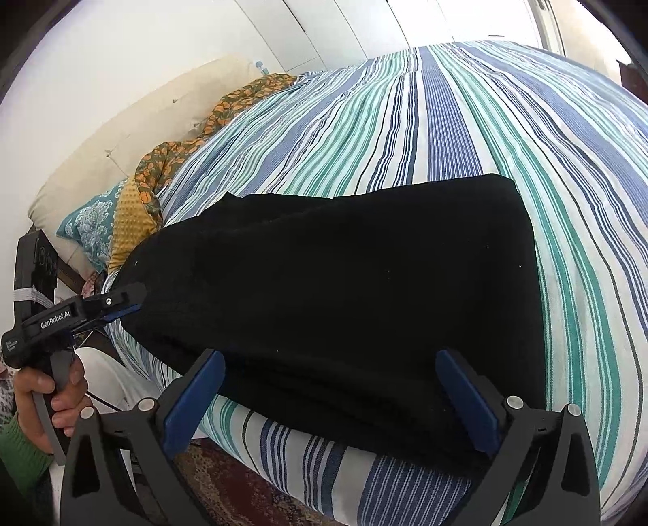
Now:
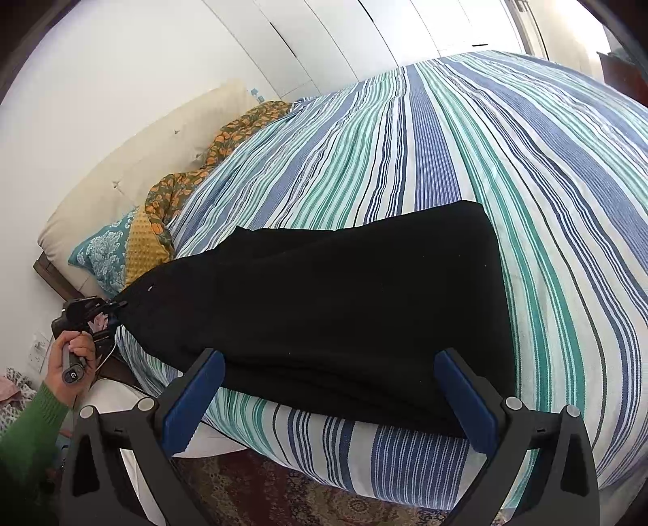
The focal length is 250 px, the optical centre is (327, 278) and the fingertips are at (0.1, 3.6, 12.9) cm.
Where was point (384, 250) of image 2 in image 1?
[393, 222]
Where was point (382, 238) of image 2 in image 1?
[391, 207]
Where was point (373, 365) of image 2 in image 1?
[375, 378]
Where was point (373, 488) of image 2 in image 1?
[358, 522]
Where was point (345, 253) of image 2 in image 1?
[348, 226]
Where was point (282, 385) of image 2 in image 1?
[263, 390]
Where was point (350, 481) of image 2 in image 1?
[332, 511]
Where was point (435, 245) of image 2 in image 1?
[460, 222]
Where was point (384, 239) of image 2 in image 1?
[394, 209]
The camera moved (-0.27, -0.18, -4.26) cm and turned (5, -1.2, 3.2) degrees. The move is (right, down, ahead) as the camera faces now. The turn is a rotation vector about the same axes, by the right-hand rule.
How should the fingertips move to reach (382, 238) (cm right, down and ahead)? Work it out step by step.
In image 1: (391, 207)
Lens distortion: too large to triangulate
Estimated depth ≈ 18.6 cm
Right of the camera ≈ 4.2 cm
Down from the camera ≈ -3.1 cm
From the fingertips = (right, down, depth) - fingertips = (4.2, -3.1, 18.6) - (0.1, 3.6, 12.9) = (4.1, -6.7, 5.7) cm
Would closing now pinch that exact spot? no
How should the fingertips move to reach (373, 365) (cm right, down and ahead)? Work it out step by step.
In image 1: (375, 378)
Lens distortion: small
Corrected for the turn = (375, 378) rotated by (-5, 1.2, -3.2) degrees = (389, 402)
Parallax in y = 402 - 365 = 37 px
Pixels from centre = 402 - 278 = 124 px
Depth = (focal length · move down - pixels from centre · move ahead) / parallax = (250 · (-0.18) - 124 · (-4.26)) / 37 = (-45 - (-528.24)) / 37 = 483.24 / 37 = 13.1 cm
Right of the camera ≈ 2.5 cm
Down from the camera ≈ 4.8 cm
From the fingertips = (right, down, depth) - fingertips = (2.5, 4.8, 13.1) - (0.1, 3.6, 12.9) = (2.4, 1.2, 0.2) cm
Would closing now pinch that exact spot? maybe
